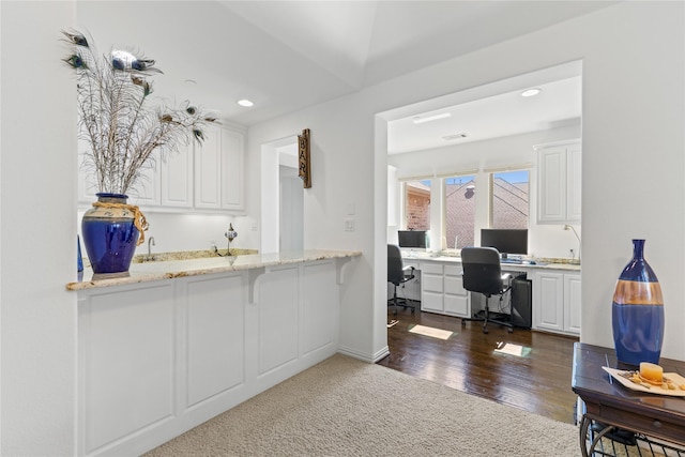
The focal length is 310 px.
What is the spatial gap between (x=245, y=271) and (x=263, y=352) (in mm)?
652

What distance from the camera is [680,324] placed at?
1.64 m

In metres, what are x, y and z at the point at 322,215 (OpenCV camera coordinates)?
(-0.20, -0.13, 3.24)

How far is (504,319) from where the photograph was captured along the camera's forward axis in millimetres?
4176

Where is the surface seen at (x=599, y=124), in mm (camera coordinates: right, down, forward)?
(1512, -610, 1842)

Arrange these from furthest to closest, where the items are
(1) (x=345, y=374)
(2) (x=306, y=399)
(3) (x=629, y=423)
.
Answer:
(1) (x=345, y=374)
(2) (x=306, y=399)
(3) (x=629, y=423)

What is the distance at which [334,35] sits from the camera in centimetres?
235

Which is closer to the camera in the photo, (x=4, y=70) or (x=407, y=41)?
(x=4, y=70)

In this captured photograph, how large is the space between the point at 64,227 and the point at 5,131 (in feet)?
1.35

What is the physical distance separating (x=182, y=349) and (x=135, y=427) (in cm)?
42

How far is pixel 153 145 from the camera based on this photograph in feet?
5.46

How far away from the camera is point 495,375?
2.62 meters

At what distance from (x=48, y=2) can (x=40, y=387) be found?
1594 millimetres

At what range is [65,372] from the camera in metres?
1.35

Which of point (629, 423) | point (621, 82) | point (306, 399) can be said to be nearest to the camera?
point (629, 423)

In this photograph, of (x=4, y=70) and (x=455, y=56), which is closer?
(x=4, y=70)

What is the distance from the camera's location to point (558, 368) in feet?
9.04

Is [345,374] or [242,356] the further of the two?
[345,374]

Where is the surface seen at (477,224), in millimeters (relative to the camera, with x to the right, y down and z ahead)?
(2092, -66, 4844)

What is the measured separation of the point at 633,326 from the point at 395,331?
2.56 metres

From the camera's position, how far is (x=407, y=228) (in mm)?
5684

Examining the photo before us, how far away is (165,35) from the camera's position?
2033 millimetres

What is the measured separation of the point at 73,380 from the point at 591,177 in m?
2.88
